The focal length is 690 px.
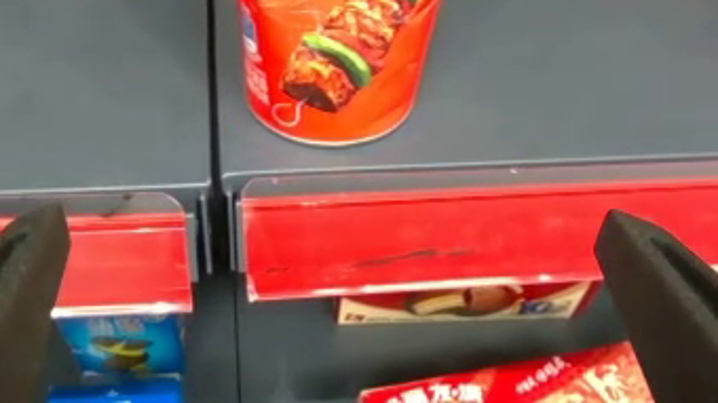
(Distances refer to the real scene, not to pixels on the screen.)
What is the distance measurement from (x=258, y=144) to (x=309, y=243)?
40mm

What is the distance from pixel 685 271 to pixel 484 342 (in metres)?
0.482

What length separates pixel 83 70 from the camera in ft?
0.861

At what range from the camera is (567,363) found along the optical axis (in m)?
0.488

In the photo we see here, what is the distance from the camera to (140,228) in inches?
8.88

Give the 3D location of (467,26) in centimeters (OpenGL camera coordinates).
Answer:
(4.3, 7.1, -29.3)

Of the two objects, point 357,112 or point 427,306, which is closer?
point 357,112

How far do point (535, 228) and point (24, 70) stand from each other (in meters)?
0.201

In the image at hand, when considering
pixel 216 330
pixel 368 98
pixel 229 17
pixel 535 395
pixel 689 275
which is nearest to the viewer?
pixel 689 275

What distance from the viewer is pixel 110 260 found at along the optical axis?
22.8 centimetres

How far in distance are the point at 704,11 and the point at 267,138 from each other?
19.5 centimetres

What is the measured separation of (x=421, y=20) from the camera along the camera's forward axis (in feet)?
0.718

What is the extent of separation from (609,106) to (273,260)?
0.449ft

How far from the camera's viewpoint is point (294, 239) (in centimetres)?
23.5

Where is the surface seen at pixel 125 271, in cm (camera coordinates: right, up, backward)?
(-8.0, -2.4, -22.9)

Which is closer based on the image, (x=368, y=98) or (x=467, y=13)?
(x=368, y=98)

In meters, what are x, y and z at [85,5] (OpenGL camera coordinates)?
(-0.116, 0.083, -0.287)

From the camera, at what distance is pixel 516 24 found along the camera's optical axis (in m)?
0.295

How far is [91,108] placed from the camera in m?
0.251

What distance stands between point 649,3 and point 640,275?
23.1 centimetres

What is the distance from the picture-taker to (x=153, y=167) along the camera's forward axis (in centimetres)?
23.5

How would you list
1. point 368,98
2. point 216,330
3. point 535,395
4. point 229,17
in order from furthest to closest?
1. point 216,330
2. point 535,395
3. point 229,17
4. point 368,98
